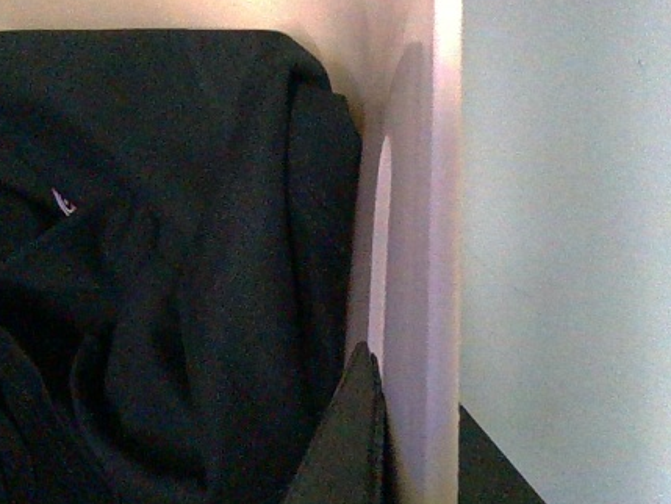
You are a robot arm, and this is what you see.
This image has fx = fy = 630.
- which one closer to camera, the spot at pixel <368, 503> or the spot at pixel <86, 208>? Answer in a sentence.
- The spot at pixel <368, 503> is nearer the lens.
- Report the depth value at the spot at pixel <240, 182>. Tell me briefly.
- Somewhere near 7 inches.
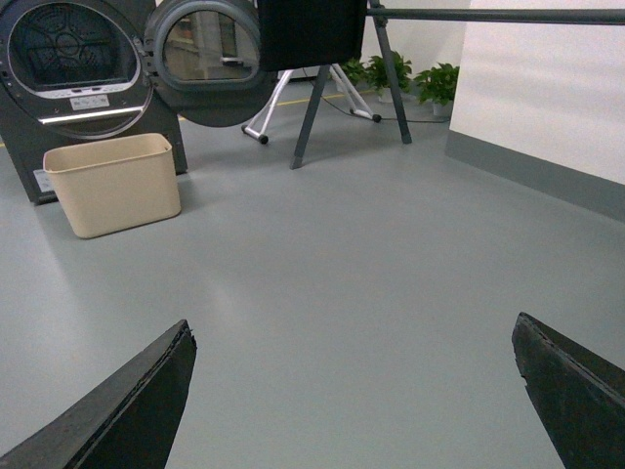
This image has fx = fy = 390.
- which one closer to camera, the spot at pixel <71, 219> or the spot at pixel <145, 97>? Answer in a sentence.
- The spot at pixel <71, 219> is nearer the lens.
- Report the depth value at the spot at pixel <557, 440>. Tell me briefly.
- Somewhere near 3 inches.
